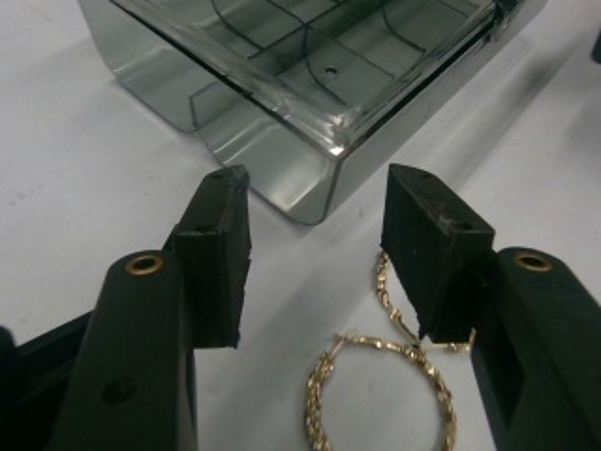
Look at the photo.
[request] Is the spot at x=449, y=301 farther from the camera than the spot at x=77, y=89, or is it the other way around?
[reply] spot at x=77, y=89
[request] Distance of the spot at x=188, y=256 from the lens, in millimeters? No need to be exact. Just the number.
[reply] 76
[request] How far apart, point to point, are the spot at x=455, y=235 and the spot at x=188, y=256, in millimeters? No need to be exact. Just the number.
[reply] 48
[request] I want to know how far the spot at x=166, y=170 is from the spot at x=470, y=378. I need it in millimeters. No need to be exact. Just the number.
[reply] 126
